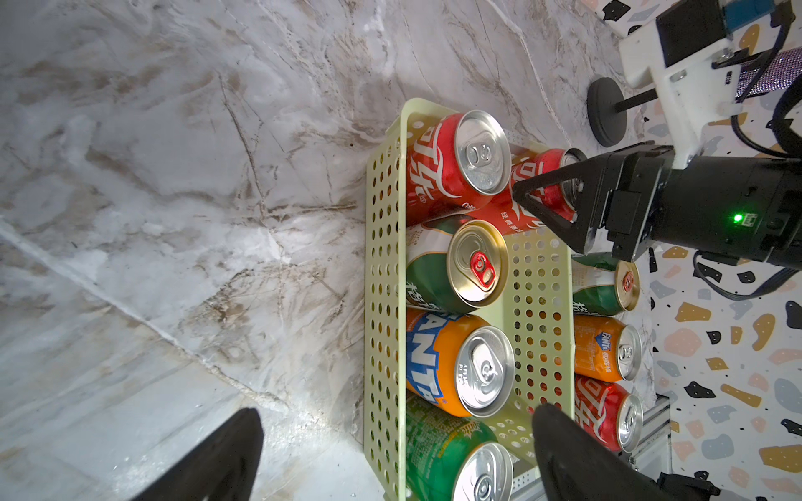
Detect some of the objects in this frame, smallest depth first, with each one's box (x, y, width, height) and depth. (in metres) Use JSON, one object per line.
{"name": "orange Fanta can", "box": [406, 308, 109, 110], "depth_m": 0.173}
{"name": "green soda can", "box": [406, 215, 102, 99], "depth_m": 0.174}
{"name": "green soda can", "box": [406, 392, 107, 109], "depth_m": 0.177}
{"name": "orange Fanta can", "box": [574, 314, 68, 68], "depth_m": 0.281}
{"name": "light green plastic basket", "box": [364, 99, 210, 400], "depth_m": 0.321}

